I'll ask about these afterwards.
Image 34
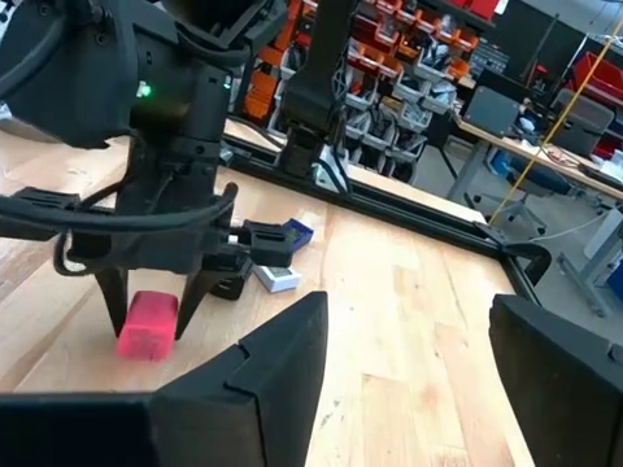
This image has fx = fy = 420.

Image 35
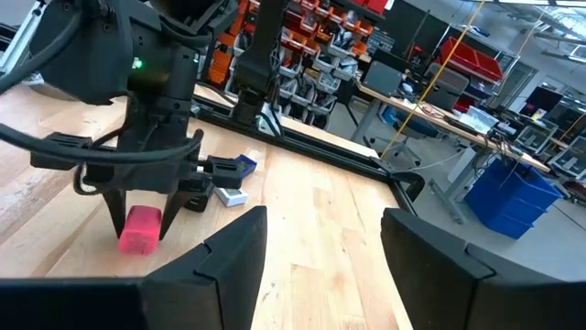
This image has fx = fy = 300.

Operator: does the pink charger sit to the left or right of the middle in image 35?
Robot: left
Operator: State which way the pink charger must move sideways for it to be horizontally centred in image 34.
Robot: right
